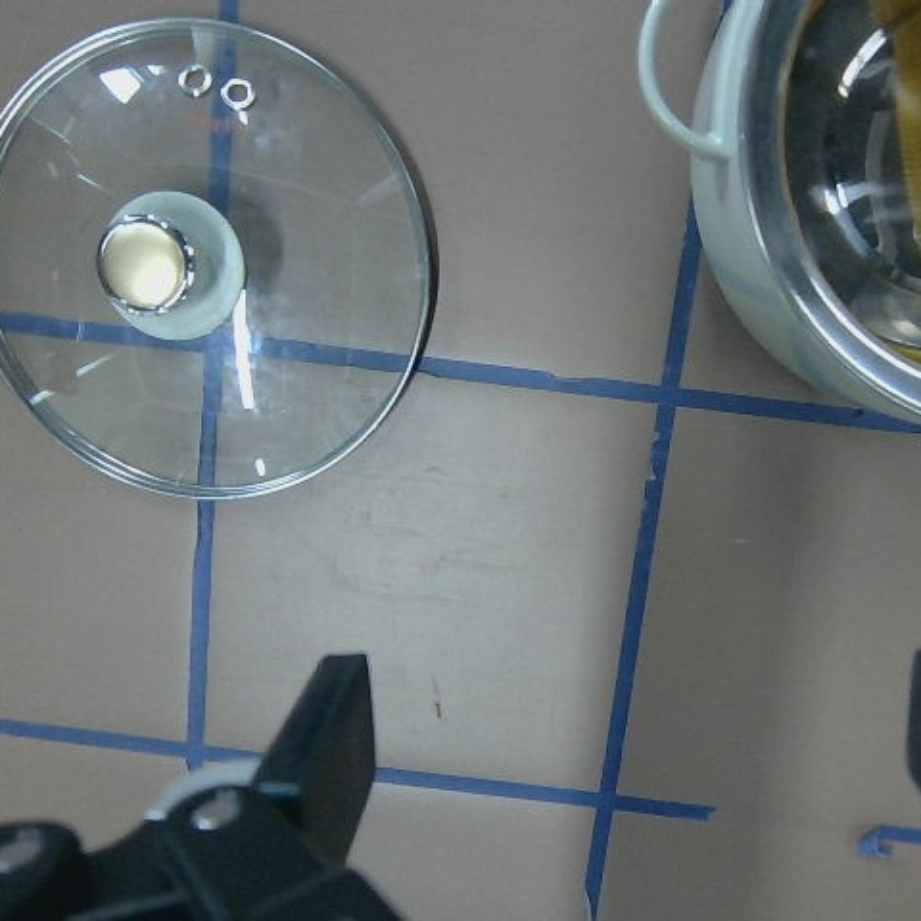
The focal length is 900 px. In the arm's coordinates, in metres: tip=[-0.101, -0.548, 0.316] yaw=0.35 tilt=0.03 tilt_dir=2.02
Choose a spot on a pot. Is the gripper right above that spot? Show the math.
Pot: at (824, 283)
Where the gripper would land: (612, 427)
Error right in the picture: about 0.075 m
Error up in the picture: about 0.071 m
Picture right, in the arm's axes = (cos(yaw), sin(yaw)) = (cos(0.35), sin(0.35)) = (0.939, 0.343)
Picture up, in the arm's axes = (-sin(yaw), cos(yaw)) = (-0.343, 0.939)
Move = error right * picture right + error up * picture up = 0.075 * (0.939, 0.343) + 0.071 * (-0.343, 0.939) = (0.046, 0.092) m
Goal = tip + move = (-0.101, -0.548) + (0.046, 0.092) = (-0.055, -0.456) m
Length of the move = sqrt(0.046^2 + 0.092^2) = 0.103 m
Lined up (within 0.02 m)? 0.103 >= 0.02, so no
